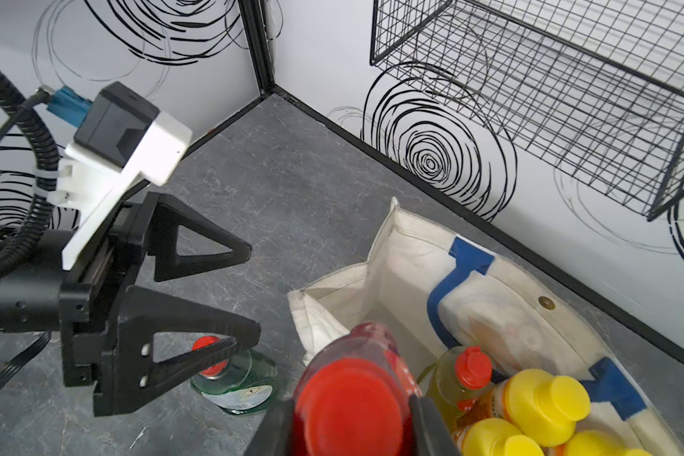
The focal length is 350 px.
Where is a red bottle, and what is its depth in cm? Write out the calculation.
Position in the image: (354, 390)
Opposite edges: (295, 425), (411, 426)
Apparent span = √((411 - 295)² + (426 - 425)²) = 116 px
Real span ≈ 2.7 cm
Depth = focal length · real span / apparent span = 350 · 2.7 / 116 = 8.1 cm
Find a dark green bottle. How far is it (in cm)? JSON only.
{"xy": [240, 384], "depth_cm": 33.9}
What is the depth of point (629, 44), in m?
0.336
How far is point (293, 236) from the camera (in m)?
0.596
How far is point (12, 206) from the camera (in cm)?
56.3
